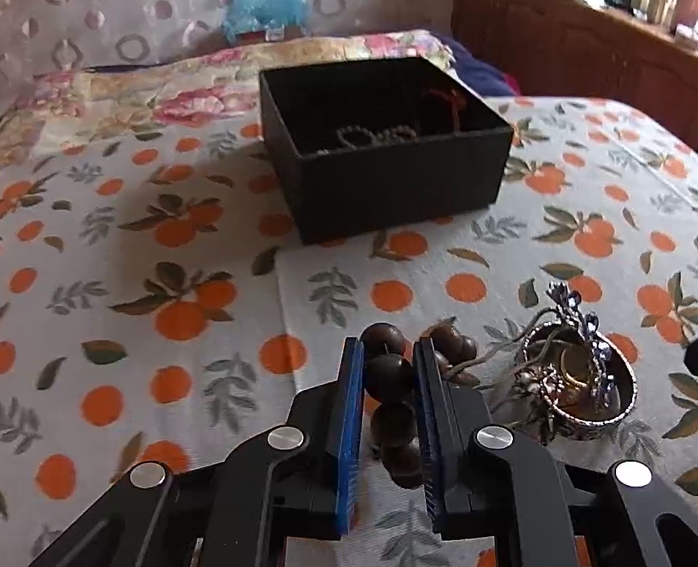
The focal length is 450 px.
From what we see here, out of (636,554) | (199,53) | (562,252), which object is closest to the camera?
(636,554)

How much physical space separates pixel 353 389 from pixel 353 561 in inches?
3.31

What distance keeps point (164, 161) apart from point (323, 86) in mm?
129

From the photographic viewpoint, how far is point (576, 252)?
248 mm

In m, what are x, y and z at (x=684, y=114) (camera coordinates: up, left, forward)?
(0.493, -1.012, 1.013)

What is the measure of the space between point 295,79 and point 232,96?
0.872 metres

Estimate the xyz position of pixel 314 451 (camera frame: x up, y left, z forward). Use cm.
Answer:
(-3.2, 0.7, 8.2)

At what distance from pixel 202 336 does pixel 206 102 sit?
3.273 feet

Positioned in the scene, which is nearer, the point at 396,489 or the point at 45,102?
the point at 396,489

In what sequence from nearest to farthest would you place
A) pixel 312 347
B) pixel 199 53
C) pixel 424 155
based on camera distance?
pixel 312 347, pixel 424 155, pixel 199 53

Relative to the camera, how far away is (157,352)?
196 mm

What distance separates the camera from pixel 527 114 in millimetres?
373

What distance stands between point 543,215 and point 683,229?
4.77 inches

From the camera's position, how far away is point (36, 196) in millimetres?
277

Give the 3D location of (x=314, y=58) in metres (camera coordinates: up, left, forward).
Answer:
(0.666, 0.114, 1.221)

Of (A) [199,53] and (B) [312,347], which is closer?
(B) [312,347]

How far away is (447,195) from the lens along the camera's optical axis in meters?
0.253

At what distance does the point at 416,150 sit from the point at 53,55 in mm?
2124

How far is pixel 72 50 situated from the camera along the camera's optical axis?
1.552m

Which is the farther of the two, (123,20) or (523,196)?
(123,20)

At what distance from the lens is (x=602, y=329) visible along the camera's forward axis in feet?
0.679

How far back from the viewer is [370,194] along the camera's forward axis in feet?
0.767

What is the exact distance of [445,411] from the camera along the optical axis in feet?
0.299
